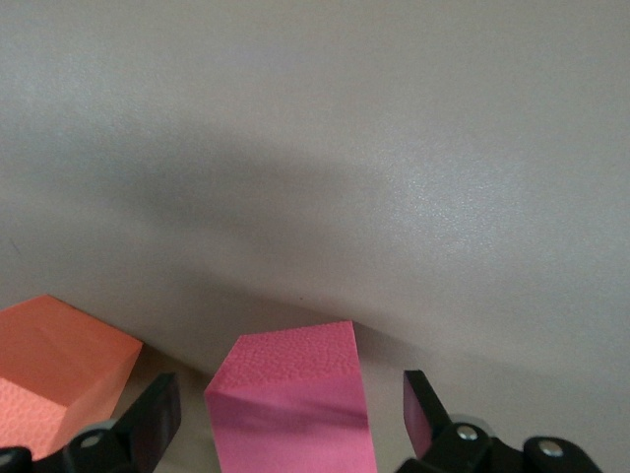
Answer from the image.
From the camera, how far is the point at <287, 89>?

Approximately 0.179 m

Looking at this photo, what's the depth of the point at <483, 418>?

Approximately 0.196 m

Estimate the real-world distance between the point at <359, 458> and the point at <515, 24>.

Approximately 0.195 m

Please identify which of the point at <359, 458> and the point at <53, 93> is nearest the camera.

The point at <359, 458>

